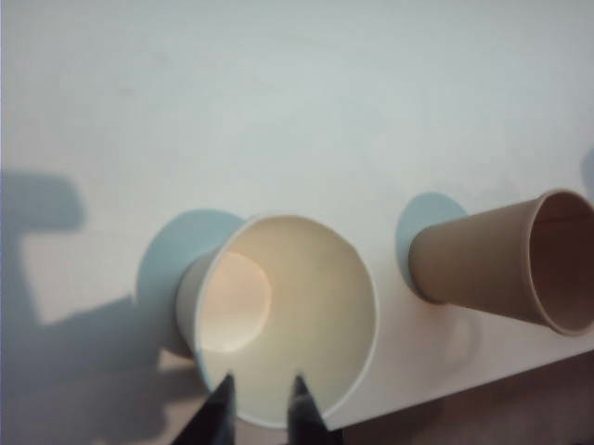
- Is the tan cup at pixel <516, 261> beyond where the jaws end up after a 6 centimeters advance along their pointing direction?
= yes
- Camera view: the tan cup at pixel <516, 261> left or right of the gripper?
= right
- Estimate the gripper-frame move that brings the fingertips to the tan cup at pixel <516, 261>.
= right by 10.8 centimeters, down by 3.3 centimeters and forward by 10.2 centimeters
